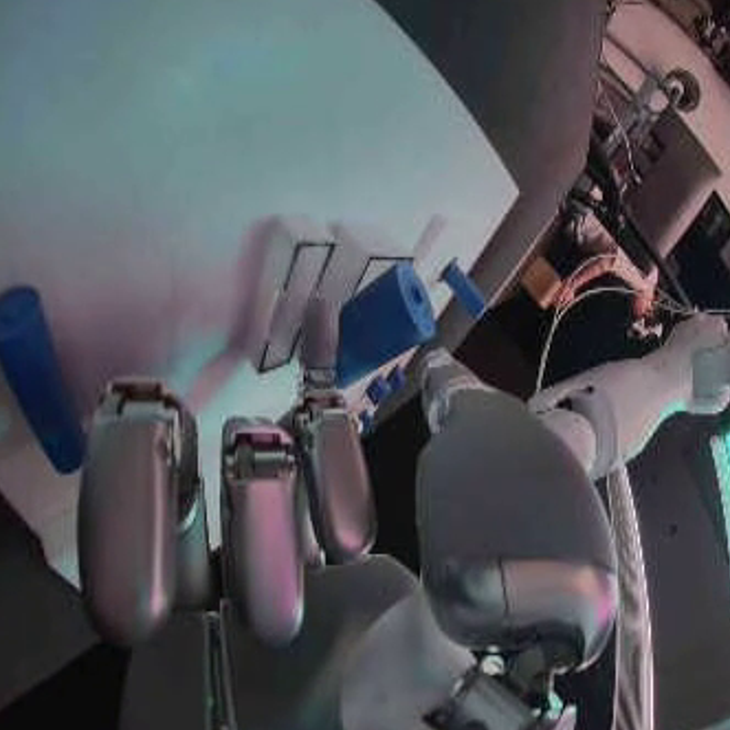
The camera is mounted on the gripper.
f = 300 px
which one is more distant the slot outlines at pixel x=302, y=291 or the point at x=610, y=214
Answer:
point at x=610, y=214
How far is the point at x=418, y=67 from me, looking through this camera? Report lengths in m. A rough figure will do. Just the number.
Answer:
0.09
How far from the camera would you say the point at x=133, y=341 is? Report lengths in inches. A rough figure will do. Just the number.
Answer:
3
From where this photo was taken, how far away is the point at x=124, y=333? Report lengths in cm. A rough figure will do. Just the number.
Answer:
7
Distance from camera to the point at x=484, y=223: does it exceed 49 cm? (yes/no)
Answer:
no
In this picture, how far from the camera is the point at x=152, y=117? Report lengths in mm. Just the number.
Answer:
49
